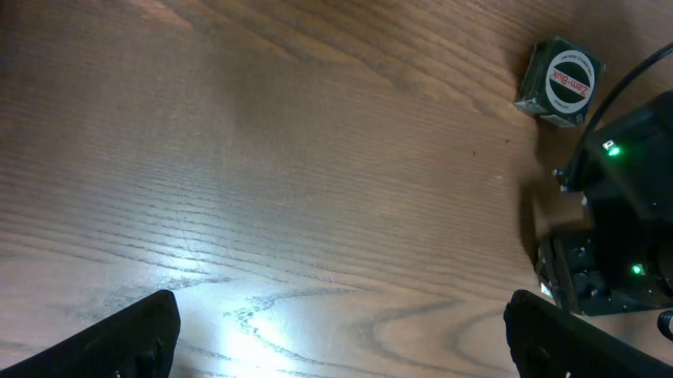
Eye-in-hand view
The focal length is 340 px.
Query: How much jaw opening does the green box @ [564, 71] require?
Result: 6.7 cm
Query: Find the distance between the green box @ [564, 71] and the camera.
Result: 30.7 cm
